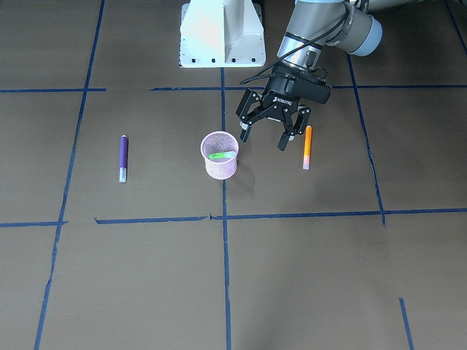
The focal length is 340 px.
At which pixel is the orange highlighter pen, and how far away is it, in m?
(309, 131), 0.938 m
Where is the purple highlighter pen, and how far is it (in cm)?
(124, 139), 90.2 cm
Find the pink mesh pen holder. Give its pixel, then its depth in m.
(219, 148), 0.896 m
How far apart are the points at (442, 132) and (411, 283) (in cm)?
45.5
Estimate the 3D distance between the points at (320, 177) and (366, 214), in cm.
14.9
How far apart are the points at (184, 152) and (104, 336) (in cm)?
46.8
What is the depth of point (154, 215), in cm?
83.0
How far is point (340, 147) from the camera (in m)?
0.929
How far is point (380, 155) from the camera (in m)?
0.927
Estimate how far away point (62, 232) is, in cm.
80.5
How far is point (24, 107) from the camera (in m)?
0.937
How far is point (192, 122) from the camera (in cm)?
93.9
